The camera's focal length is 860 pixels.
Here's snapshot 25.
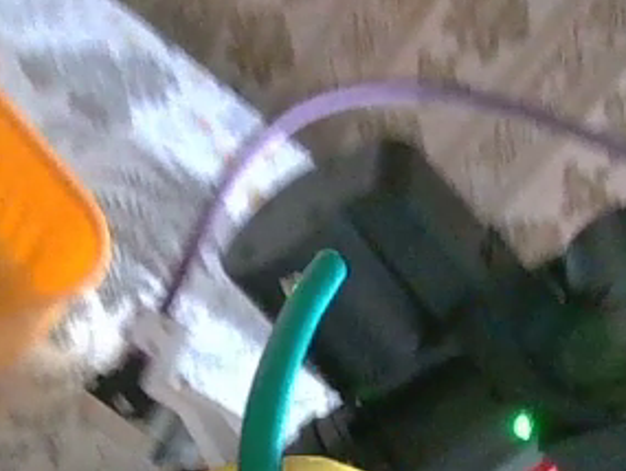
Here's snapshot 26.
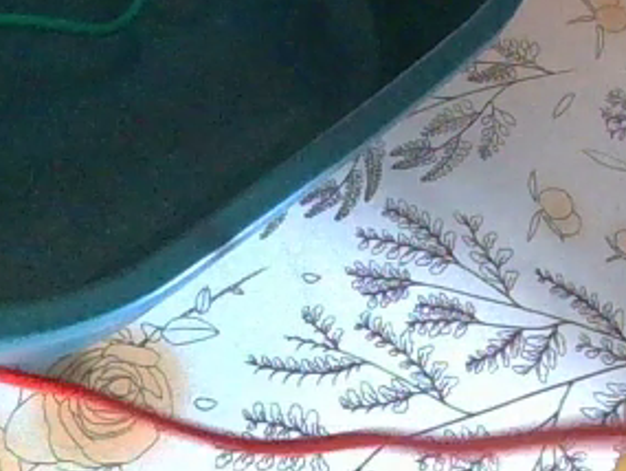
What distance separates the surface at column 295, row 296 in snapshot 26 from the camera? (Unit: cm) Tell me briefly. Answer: Looks like 19.6 centimetres.
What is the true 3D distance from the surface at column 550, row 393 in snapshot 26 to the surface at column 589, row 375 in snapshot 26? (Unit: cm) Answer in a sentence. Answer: It comes to 1.2 centimetres.
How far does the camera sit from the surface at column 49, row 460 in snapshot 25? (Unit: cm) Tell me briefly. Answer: Depth: 38.2 centimetres.
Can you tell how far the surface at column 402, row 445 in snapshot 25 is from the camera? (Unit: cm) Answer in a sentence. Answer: Its depth is about 28.2 centimetres.
